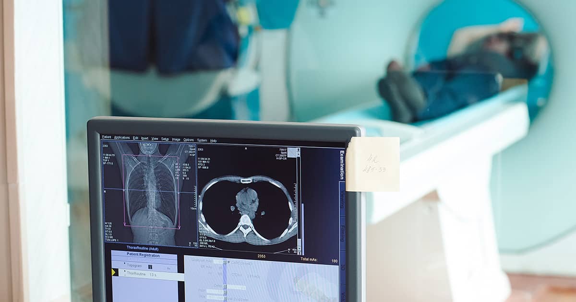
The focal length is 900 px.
distance from the patient lying on table @ [463, 71] to the patient's shoe @ [394, 100] is roughly 0.35 metres
distance from the spot at pixel [188, 46] to the spot at pixel [338, 54] is roughly 0.90 metres
distance from the spot at pixel [199, 27] to the spot at pixel [17, 17] is roughly 1.29 metres
Of the spot at pixel [17, 17] and the spot at pixel [338, 54], the more distant from the viewpoint is the spot at pixel [338, 54].
The estimated depth of the patient's shoe @ [394, 100] from the camera is 4.35 metres.
In camera coordinates, the patient lying on table @ [463, 71] has a depth of 4.29 metres.
The camera is separated from the spot at pixel [199, 27] by 4.82 metres.
